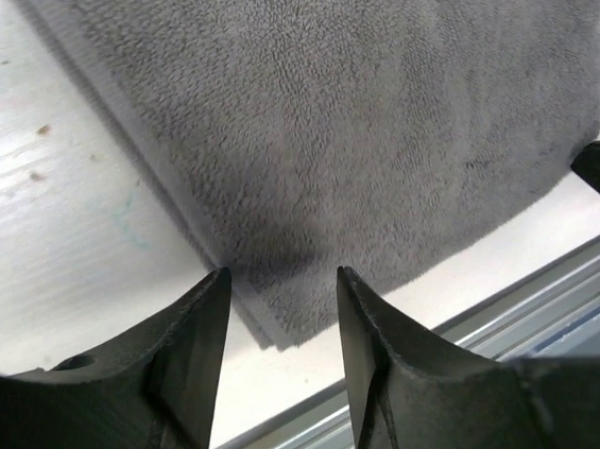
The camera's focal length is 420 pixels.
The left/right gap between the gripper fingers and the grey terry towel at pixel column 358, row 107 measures 1.0 in right.
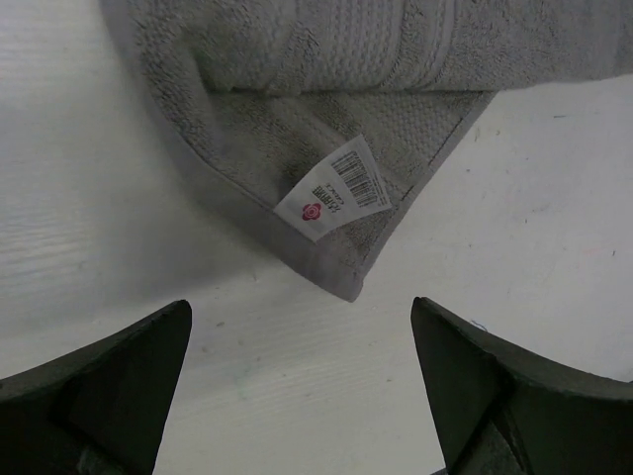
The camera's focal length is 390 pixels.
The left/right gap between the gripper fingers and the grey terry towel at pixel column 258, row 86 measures 0.6 in left.
